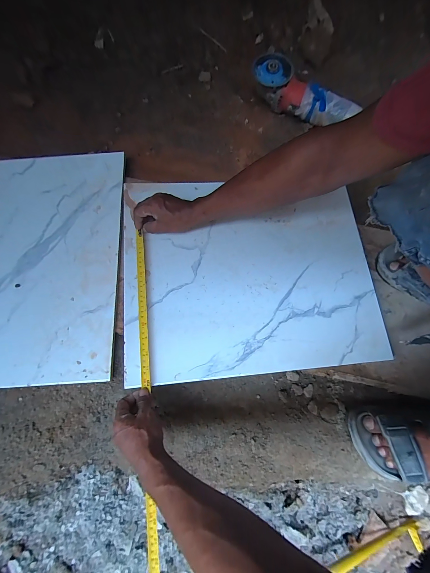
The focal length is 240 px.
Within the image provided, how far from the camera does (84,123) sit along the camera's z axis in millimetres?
648

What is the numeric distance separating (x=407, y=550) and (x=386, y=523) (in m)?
0.08

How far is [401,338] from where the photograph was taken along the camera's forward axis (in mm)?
488

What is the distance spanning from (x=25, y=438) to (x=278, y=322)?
0.52m

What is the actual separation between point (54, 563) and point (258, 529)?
482 mm

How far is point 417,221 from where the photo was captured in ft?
0.78

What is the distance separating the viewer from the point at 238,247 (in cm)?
51.3

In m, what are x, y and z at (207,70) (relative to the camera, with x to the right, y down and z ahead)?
(-0.020, -0.592, 0.670)

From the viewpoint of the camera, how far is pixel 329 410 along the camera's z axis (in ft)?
1.49

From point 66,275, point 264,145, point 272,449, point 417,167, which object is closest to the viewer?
point 417,167

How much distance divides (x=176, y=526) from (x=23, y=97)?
0.92m

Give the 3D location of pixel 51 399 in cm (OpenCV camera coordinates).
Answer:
(-31.1, 21.6, 46.6)

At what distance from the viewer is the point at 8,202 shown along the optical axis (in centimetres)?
53.7

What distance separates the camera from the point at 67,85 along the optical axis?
0.65 m

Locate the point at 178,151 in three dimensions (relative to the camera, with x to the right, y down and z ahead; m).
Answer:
(-0.091, -0.336, 0.608)

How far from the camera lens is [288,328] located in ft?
1.53

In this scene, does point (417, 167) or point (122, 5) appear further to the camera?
point (122, 5)

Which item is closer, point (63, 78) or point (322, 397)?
point (322, 397)

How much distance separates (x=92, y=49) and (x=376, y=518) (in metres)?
1.32

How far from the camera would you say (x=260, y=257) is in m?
0.51

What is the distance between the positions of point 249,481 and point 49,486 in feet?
1.20

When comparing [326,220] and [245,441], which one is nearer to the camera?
[245,441]

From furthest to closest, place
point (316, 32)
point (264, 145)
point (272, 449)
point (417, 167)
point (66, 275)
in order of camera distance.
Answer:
point (316, 32), point (264, 145), point (66, 275), point (272, 449), point (417, 167)
